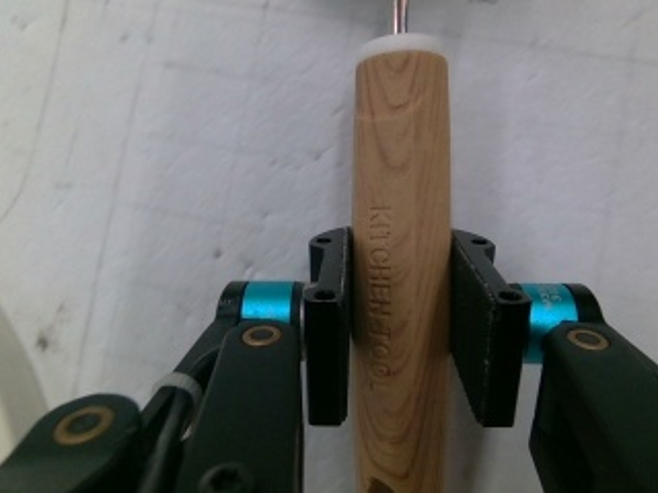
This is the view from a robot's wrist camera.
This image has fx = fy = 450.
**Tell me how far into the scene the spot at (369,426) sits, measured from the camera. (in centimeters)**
Roughly 8.4 cm from the viewpoint.

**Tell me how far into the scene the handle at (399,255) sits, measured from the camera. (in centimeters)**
Roughly 8.1 cm from the viewpoint.

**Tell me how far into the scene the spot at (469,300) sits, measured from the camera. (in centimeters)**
Roughly 7.5 cm from the viewpoint.

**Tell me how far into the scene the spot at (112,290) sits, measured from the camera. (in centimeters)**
Roughly 11.9 cm from the viewpoint.

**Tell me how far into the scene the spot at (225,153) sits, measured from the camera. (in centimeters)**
Roughly 11.8 cm from the viewpoint.

